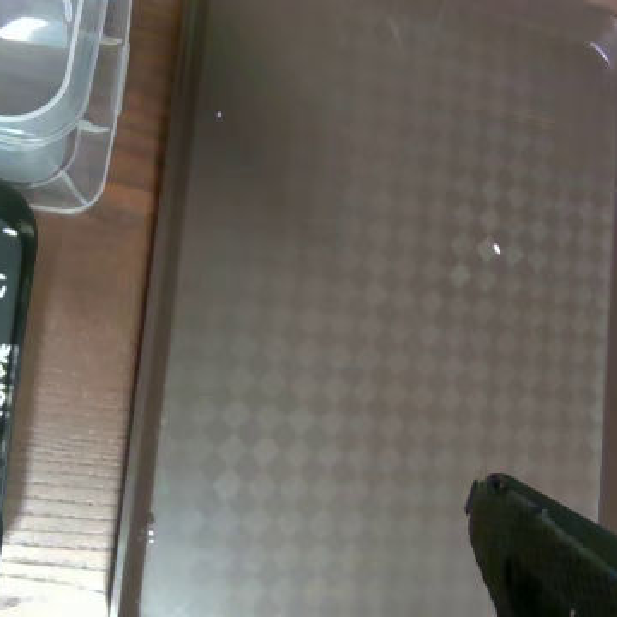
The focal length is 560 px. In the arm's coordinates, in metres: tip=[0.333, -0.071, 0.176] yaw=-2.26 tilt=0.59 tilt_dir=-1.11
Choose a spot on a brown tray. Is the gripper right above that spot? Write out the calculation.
Brown tray: at (395, 333)
Spot straight below the gripper: (127, 406)
Offset right in the picture ≈ 0.145 m
Offset up in the picture ≈ 0.038 m
Picture right, in the arm's axes = (cos(yaw), sin(yaw)) = (cos(-2.26), sin(-2.26)) = (-0.636, -0.772)
Picture up, in the arm's axes = (-sin(yaw), cos(yaw)) = (0.772, -0.636)
Move = offset right × picture right + offset up × picture up = 0.145 × (-0.636, -0.772) + 0.038 × (0.772, -0.636) = (-0.063, -0.136) m
Target = tip + move = (0.333, -0.071) + (-0.063, -0.136) = (0.270, -0.207) m
Distance to move = √((-0.063)² + (-0.136)²) = 0.150 m
Lined up (within 0.02 m)? 0.150 ≥ 0.02, so no
